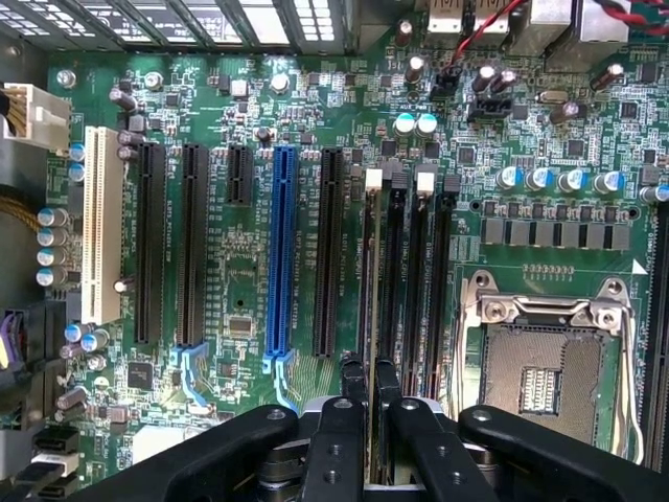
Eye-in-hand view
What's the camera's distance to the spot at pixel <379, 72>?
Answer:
179 mm
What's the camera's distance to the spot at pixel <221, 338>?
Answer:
189 mm
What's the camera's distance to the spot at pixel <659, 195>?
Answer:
168 mm
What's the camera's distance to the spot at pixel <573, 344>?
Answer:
175 mm
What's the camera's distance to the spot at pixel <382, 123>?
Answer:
179 mm
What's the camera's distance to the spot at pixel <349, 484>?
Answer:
75 mm
